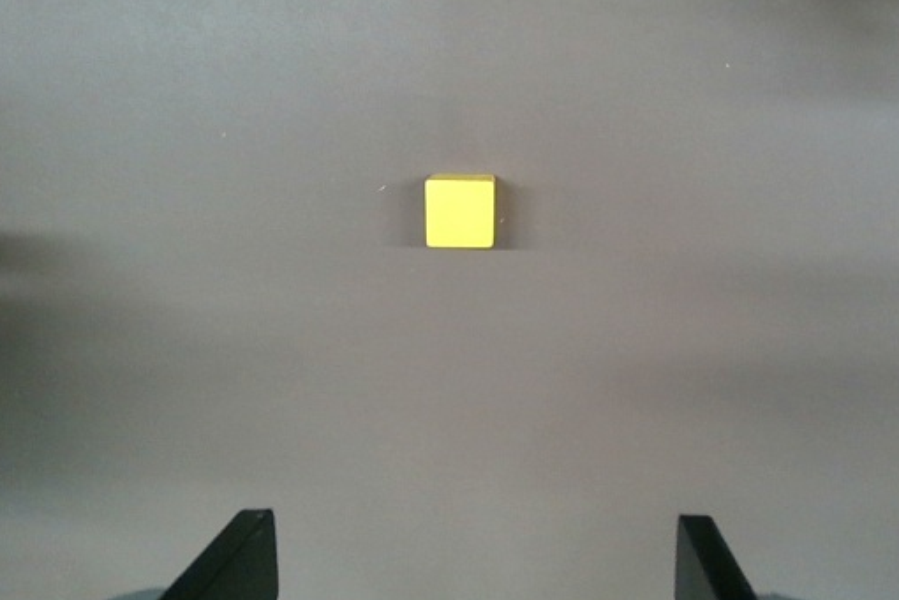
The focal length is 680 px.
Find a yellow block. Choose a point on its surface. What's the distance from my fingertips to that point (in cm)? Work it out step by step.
Where the fingertips would meet: at (483, 532), depth ~ 16.4 cm
Yellow block: at (459, 200), depth ~ 49.7 cm
Forward = object depth - fingertip depth = 49.7 - 16.4 = 33.3 cm
Right of the fingertips ~ -3.9 cm
Down from the fingertips ~ -12.0 cm
Straight-line distance = sqrt(forward**2 + right**2 + down**2) = sqrt(33.3**2 + (-3.9)**2 + (-12.0)**2) = 35.6 cm
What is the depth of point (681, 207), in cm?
54.7
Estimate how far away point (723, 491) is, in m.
0.610
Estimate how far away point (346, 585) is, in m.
0.642
